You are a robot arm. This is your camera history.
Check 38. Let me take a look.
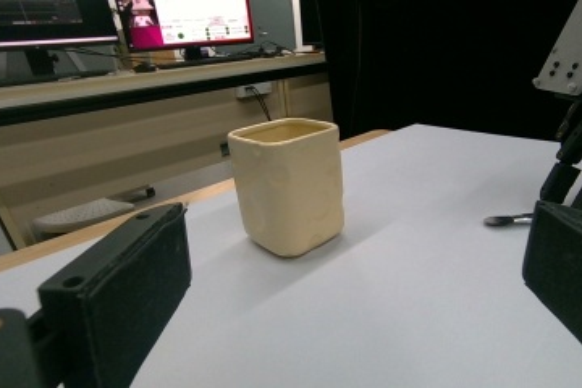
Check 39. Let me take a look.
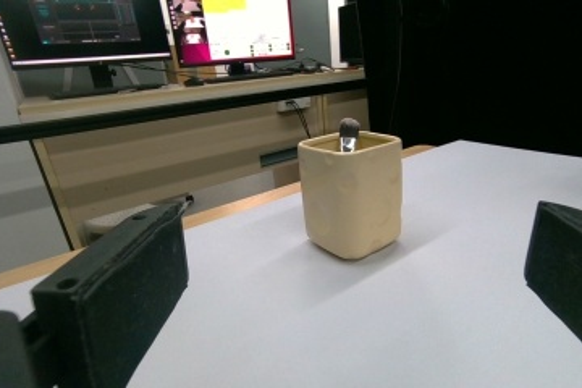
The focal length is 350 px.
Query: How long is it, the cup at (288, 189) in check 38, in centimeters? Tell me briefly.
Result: Approximately 13.9 centimeters.
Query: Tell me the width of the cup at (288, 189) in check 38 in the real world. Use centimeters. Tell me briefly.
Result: 9.4 centimeters wide.
